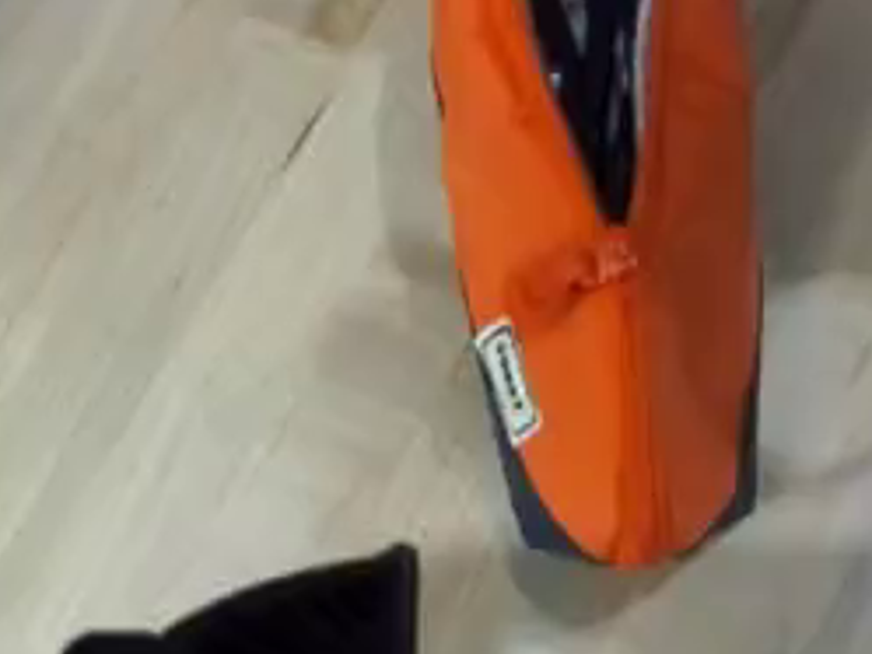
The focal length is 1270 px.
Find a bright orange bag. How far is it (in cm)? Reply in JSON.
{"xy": [593, 89], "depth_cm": 41.0}
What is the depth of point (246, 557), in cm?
44.2
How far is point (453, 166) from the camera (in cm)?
39.0
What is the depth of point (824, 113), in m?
0.45
